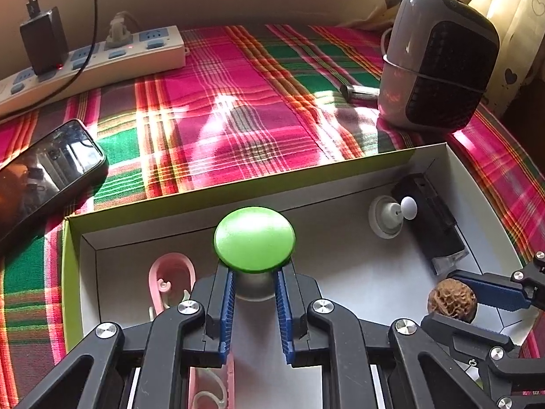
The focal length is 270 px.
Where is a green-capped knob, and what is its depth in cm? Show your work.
Location: (254, 240)
Edges: (214, 240), (295, 240)
Span in pixels = 295 - 214 = 81 px
True span ≈ 3.3 cm
Depth = focal length × true span / span in pixels = 270 × 3.3 / 81 = 11.0 cm
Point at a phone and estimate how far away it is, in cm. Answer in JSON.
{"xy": [54, 171], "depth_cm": 15.1}
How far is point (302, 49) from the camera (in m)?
0.31
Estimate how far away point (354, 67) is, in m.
0.30
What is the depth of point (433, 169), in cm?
17.4
